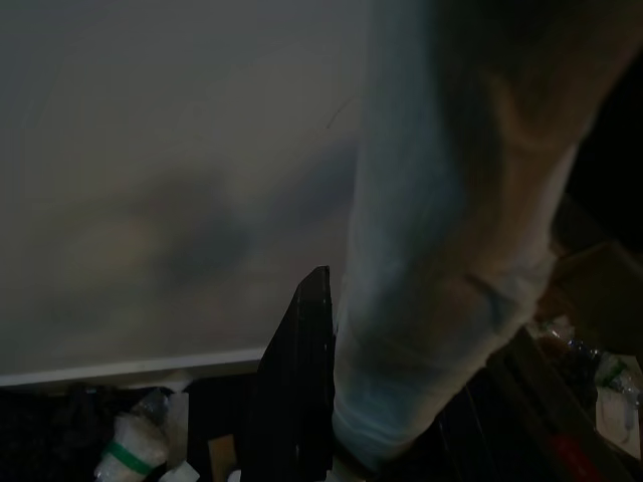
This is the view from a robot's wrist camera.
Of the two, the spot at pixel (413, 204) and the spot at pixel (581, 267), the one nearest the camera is the spot at pixel (413, 204).
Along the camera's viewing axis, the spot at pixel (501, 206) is 4.9 centimetres out.
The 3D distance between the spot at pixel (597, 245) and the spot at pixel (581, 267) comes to 6.4 centimetres.
